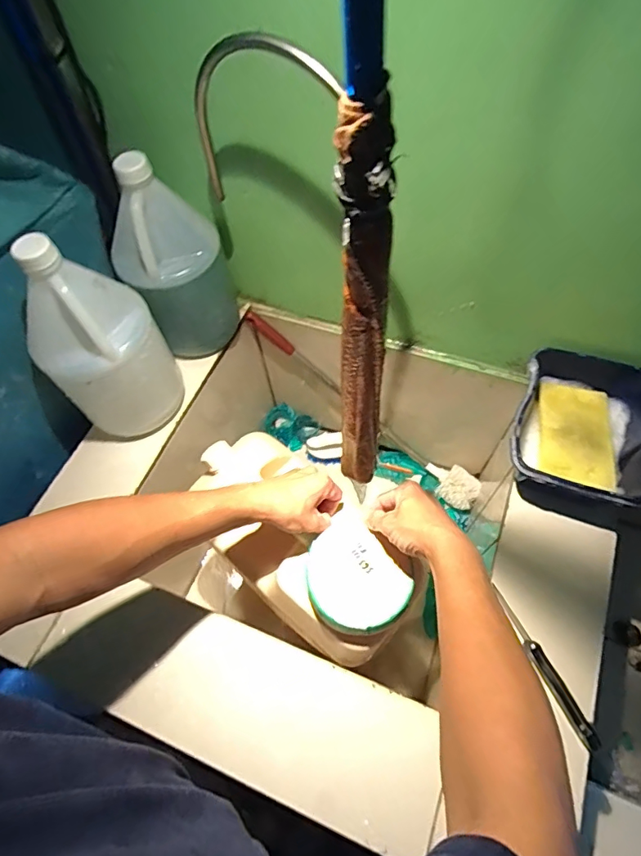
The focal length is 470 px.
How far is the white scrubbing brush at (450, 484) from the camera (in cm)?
96.7
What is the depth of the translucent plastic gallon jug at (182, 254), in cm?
66.9
